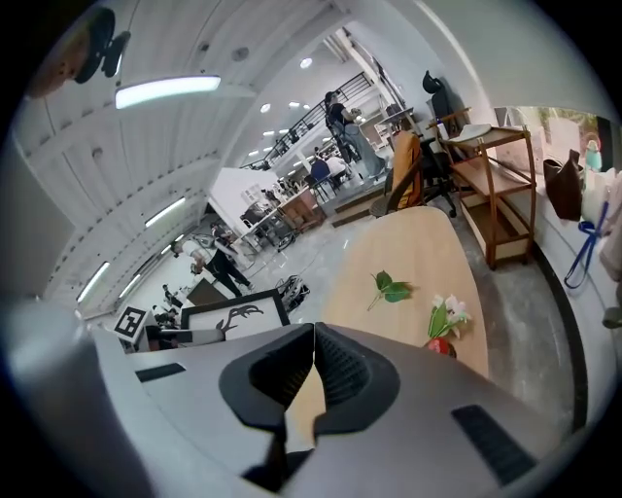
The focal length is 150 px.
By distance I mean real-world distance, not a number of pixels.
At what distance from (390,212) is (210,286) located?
2824mm

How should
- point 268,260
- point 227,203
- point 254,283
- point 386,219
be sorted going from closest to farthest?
point 386,219 → point 254,283 → point 268,260 → point 227,203

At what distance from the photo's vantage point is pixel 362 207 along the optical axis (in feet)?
6.82

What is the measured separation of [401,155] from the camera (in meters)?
0.75

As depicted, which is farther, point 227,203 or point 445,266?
point 227,203

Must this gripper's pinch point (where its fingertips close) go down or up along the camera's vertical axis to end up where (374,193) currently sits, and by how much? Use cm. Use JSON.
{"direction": "up", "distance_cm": 91.3}

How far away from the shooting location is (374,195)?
81.22 inches

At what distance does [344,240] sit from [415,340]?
1.63 metres

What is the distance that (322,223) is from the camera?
2953mm

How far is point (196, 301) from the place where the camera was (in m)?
2.07

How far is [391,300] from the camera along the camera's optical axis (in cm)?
40.7

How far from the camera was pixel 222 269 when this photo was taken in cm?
245.0

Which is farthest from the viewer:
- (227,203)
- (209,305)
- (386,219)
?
(227,203)

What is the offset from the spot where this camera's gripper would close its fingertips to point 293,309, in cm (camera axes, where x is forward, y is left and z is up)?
(132.3, 21.0, -54.8)

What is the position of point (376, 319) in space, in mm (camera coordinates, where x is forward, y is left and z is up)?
(391, -181, -202)

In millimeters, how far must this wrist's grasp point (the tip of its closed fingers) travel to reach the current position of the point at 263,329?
182

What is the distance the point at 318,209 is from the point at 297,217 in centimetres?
44.7

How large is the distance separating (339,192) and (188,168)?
3437mm

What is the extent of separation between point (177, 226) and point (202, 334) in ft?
19.67

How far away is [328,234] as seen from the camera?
2303mm

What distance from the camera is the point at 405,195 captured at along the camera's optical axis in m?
0.86

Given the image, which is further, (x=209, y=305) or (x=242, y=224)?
(x=242, y=224)

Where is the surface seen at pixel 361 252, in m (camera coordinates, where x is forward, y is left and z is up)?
(0.690, -0.223, -0.010)

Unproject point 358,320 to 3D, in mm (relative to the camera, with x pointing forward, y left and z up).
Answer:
(426, -136, -218)

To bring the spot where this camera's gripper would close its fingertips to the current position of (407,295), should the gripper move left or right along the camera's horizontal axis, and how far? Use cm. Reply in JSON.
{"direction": "right", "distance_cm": 28.2}

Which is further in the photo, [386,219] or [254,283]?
[254,283]

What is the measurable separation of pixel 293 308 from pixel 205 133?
11.364ft
